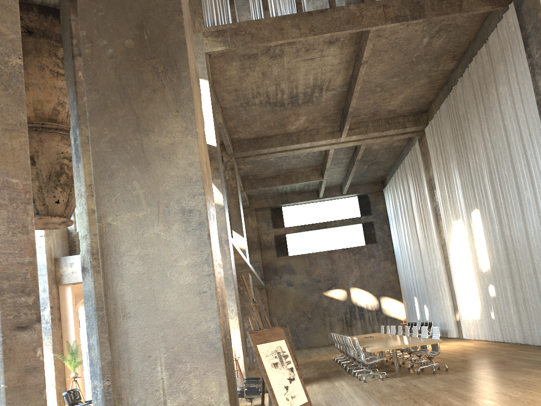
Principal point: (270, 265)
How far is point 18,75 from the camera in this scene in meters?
4.15

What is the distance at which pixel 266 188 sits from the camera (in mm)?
26730

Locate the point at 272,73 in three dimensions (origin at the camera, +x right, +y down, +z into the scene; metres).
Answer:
(0.07, -6.05, 14.63)

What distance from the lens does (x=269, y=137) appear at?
19.4m

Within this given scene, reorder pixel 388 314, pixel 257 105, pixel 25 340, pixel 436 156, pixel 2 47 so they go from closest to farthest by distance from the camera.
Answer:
pixel 25 340 → pixel 2 47 → pixel 257 105 → pixel 436 156 → pixel 388 314

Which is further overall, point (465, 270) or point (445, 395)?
point (465, 270)

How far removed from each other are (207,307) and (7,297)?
1662 mm

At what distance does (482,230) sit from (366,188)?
1363 cm

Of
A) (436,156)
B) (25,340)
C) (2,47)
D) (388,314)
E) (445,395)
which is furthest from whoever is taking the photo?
(388,314)

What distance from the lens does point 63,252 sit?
502 inches

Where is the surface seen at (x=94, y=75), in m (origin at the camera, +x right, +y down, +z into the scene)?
(-1.80, -1.94, 4.74)

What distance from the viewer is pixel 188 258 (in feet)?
14.6

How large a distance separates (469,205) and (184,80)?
13.5 metres

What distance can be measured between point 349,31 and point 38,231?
9471 millimetres

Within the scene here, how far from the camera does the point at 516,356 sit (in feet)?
38.1

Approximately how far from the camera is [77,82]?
19.5 feet

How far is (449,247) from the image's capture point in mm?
18149

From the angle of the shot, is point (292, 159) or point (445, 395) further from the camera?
point (292, 159)

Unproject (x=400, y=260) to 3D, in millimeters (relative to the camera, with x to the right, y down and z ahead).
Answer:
(7315, -278, 26184)

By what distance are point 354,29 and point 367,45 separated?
99 centimetres

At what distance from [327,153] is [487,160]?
8665 mm

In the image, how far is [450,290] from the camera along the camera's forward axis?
19281 millimetres

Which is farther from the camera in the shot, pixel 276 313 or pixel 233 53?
pixel 276 313
